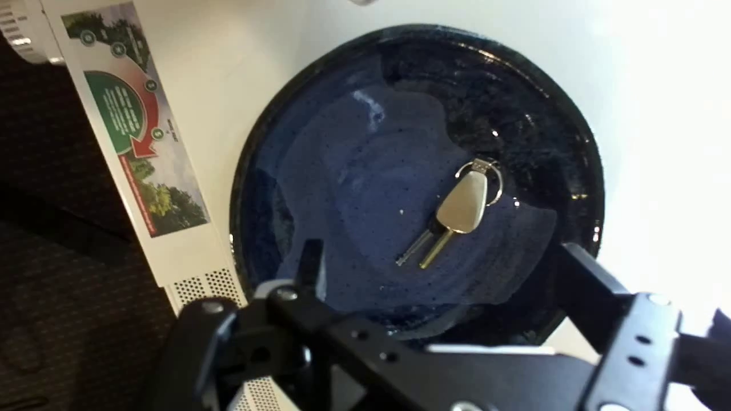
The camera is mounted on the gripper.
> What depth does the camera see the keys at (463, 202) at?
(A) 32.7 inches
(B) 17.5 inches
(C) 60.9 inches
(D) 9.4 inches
D
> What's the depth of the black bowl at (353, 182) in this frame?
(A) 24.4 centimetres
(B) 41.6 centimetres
A
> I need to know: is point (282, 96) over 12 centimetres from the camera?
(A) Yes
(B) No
A
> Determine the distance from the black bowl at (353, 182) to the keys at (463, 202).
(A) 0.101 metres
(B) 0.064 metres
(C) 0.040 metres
B
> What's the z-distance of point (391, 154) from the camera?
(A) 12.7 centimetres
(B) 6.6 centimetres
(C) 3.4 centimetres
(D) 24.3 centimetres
D
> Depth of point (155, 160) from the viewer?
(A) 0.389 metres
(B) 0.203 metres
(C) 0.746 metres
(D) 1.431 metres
A
